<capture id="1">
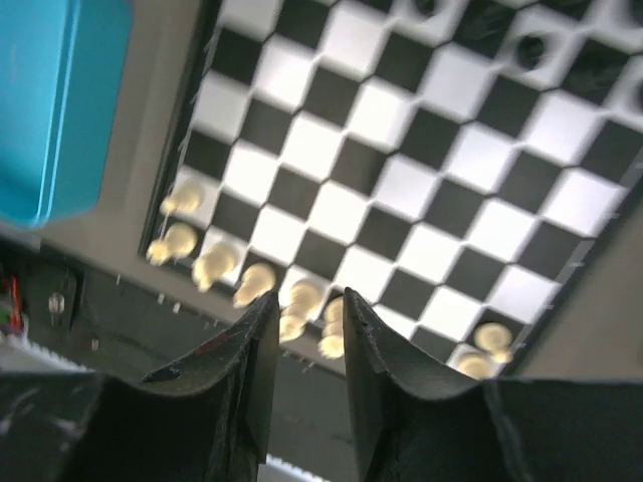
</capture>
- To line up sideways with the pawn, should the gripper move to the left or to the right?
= left
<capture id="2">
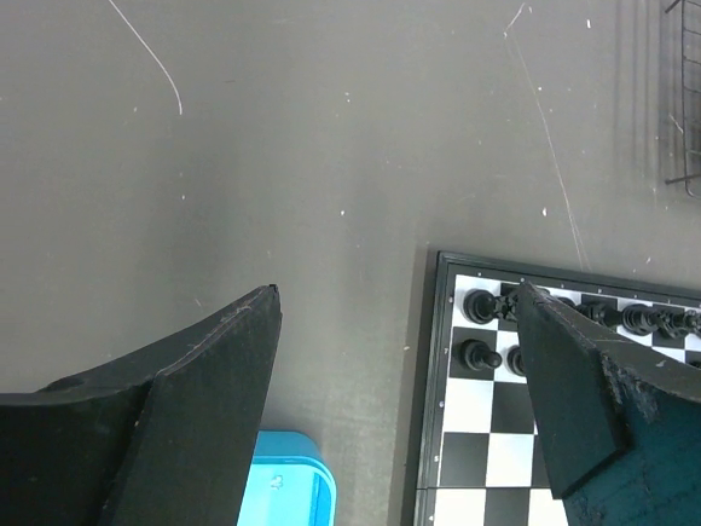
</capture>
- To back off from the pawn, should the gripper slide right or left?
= left
